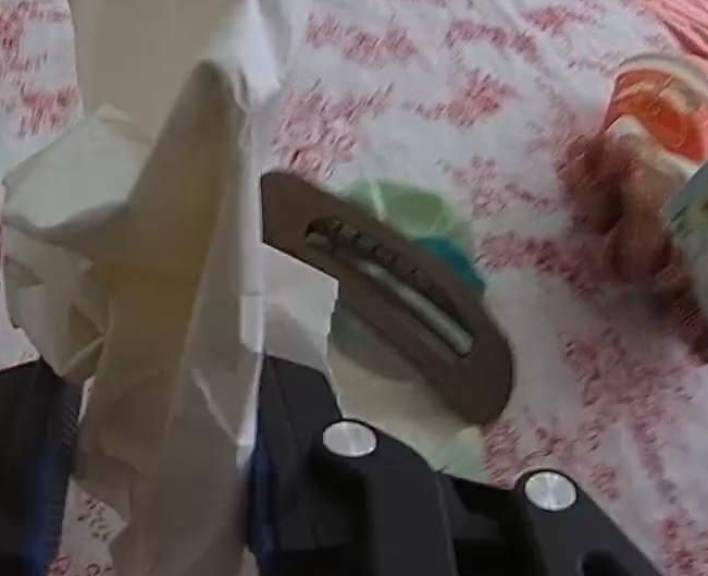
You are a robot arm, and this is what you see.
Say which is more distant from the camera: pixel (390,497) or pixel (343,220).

Pixel (343,220).

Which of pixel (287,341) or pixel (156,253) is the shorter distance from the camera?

Pixel (156,253).

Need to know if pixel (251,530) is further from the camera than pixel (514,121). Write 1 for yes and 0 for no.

0

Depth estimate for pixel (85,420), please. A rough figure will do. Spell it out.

Nine centimetres.

